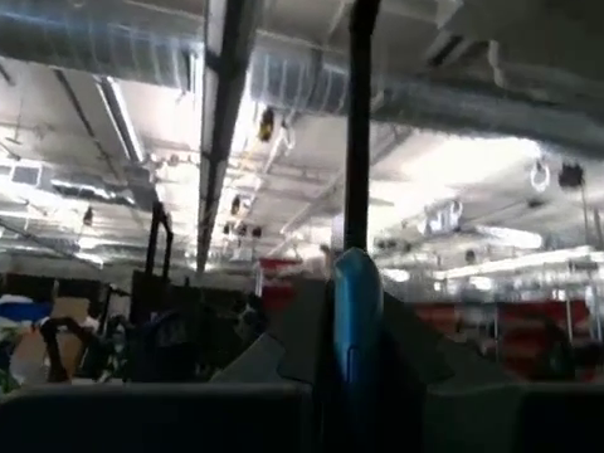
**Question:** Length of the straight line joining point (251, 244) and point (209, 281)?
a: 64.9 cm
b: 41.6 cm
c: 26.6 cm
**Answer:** a

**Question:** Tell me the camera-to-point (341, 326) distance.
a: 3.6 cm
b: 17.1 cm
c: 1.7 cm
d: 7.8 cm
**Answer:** d

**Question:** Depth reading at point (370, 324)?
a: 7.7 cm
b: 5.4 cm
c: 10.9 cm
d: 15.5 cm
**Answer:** a

